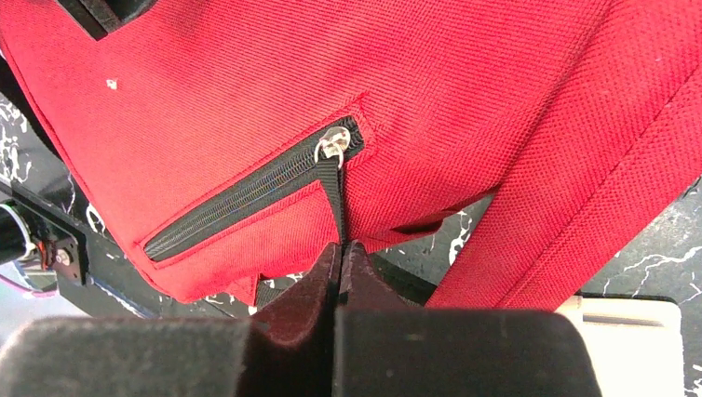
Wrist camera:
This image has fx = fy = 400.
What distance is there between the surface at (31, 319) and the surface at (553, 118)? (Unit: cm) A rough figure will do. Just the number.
69
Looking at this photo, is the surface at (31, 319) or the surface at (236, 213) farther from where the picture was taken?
surface at (31, 319)
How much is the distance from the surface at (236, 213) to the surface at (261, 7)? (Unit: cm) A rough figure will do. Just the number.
9
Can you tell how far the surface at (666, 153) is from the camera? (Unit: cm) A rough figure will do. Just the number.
11
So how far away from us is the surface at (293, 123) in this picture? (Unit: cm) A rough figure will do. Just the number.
16
